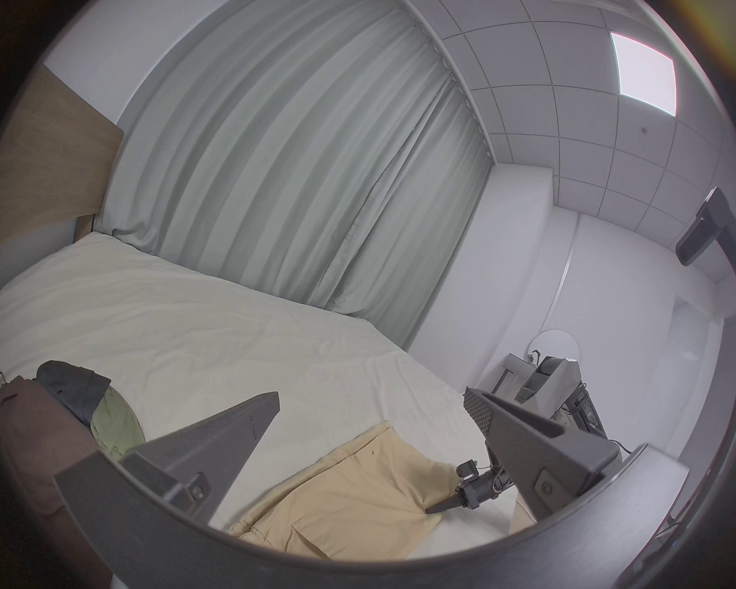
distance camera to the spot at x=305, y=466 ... 0.285 m
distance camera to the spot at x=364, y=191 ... 1.294 m
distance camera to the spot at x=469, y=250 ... 2.168 m
